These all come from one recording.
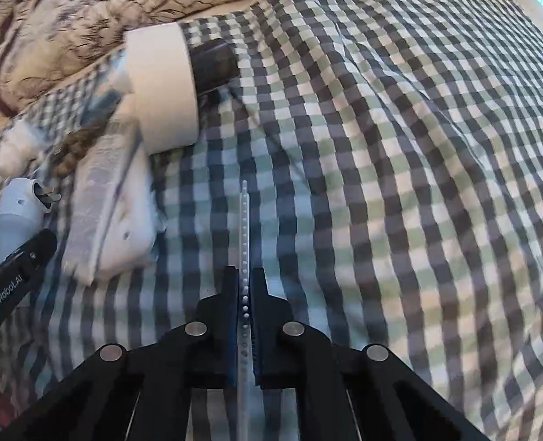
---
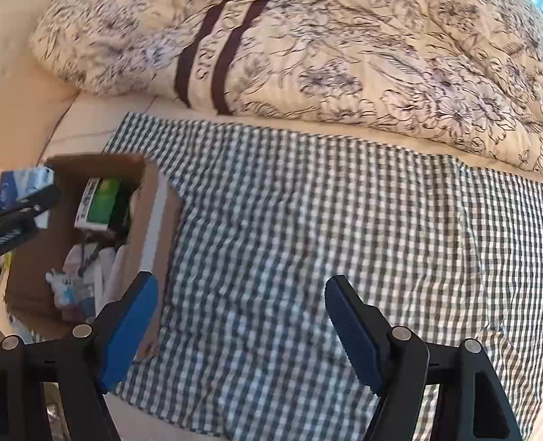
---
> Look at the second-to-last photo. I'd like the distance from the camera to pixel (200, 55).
Approximately 135 millimeters.
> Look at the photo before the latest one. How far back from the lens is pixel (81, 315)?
Maybe 130 millimeters.
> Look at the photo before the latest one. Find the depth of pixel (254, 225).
Estimated at 133 millimeters.
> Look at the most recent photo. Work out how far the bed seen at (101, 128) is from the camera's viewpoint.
533 millimeters.
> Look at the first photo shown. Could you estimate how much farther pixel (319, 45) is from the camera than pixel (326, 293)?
It's 37 millimeters farther away.
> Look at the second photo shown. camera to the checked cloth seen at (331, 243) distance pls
I'd say 396 millimeters.
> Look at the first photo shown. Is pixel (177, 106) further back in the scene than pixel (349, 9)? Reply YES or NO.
NO
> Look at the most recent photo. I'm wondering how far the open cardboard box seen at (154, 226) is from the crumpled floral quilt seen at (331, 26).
I'd say 546 millimeters.
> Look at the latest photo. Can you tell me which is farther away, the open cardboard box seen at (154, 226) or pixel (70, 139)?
I'd go with pixel (70, 139).
